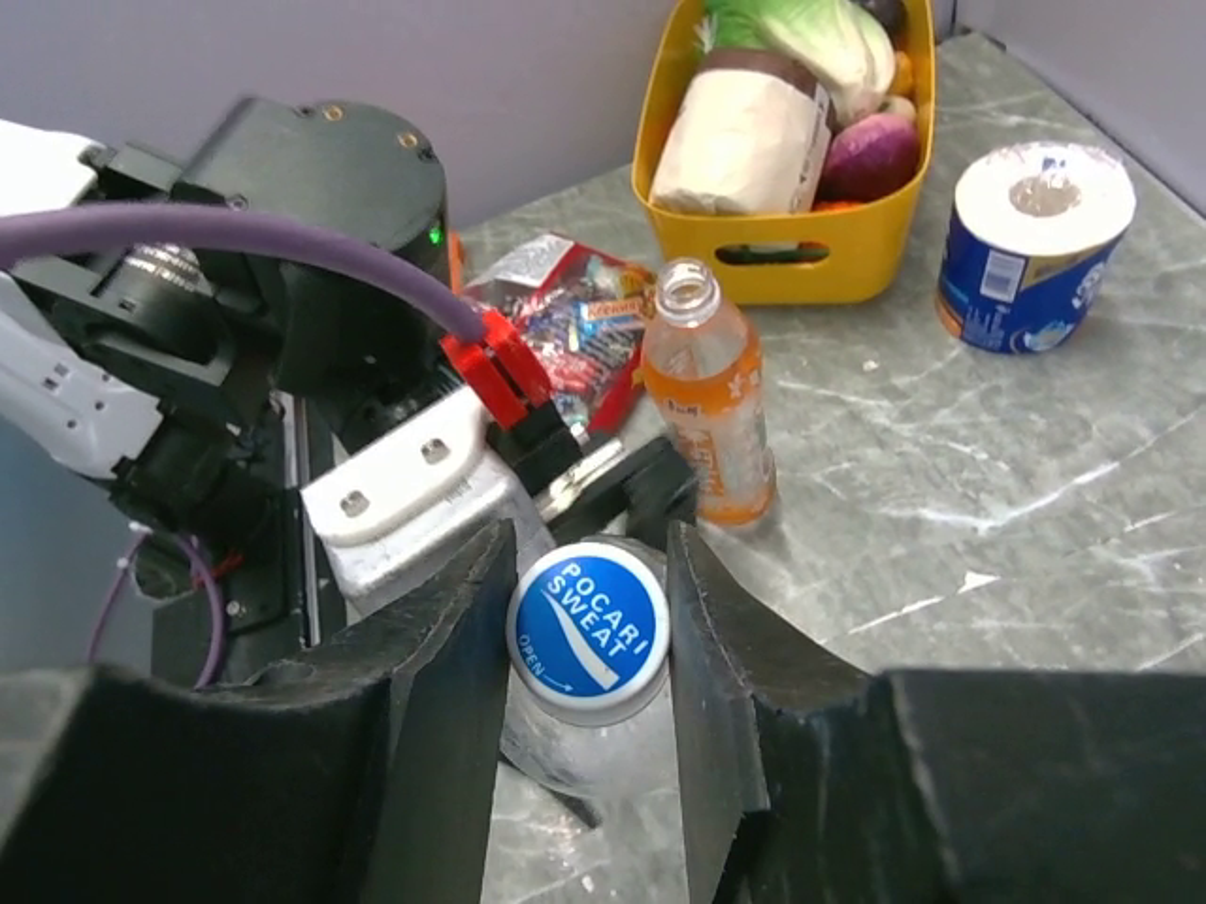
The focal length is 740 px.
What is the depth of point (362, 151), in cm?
19.6
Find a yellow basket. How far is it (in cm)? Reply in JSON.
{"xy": [782, 266], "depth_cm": 54.5}
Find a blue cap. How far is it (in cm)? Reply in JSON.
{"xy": [590, 637], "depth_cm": 12.8}
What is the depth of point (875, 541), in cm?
48.7
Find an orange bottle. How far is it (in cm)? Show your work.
Location: (707, 407)
Edge pixels: (654, 401), (762, 383)
Size in pixels = sqrt((762 - 654)^2 + (401 - 383)^2) = 109 px
True size ≈ 5.8 cm
Distance from the camera = focal length * true size / size in pixels = 740 * 5.8 / 109 = 39.4 cm
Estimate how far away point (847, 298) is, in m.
0.570
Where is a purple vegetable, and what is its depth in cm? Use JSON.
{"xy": [871, 151], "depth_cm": 52.3}
